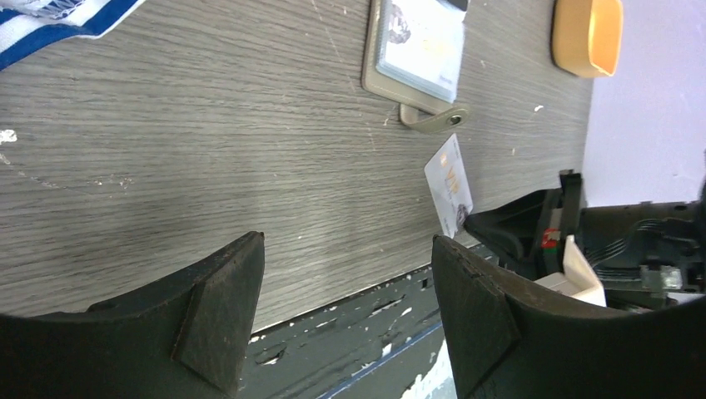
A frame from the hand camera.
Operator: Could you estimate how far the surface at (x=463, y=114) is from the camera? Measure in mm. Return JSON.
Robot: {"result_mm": 234}
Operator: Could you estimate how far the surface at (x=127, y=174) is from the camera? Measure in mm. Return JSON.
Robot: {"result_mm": 136}
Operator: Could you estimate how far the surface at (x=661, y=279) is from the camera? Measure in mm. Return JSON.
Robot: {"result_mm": 209}
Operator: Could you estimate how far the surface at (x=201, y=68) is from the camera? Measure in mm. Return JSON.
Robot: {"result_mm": 150}
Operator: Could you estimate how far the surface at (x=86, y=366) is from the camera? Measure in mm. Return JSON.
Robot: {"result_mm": 53}
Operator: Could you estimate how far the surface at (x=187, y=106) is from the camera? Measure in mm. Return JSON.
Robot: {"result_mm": 149}
